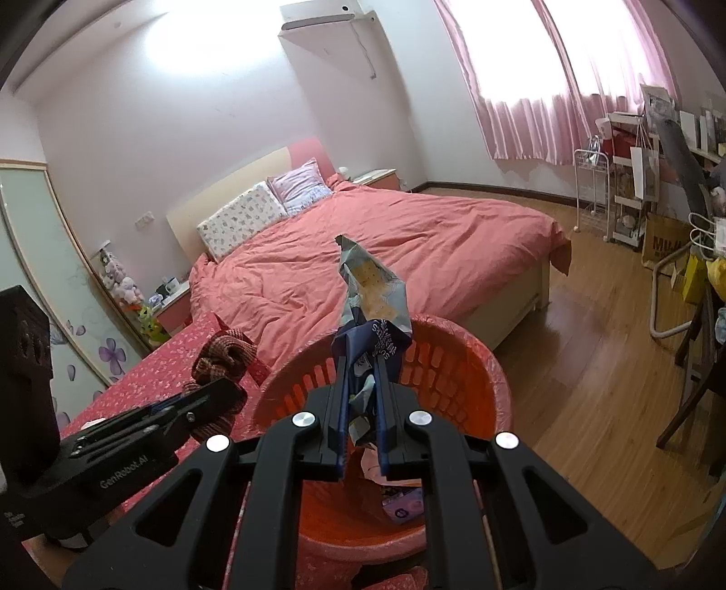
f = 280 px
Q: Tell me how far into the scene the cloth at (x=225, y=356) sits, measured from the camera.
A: 15.6 centimeters.
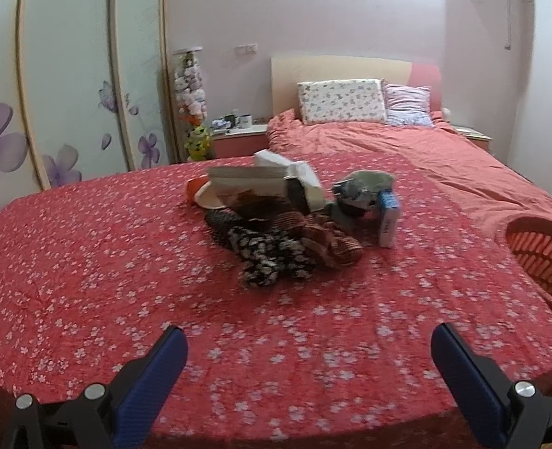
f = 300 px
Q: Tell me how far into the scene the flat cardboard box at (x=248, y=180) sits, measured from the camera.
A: 28.3 centimeters.
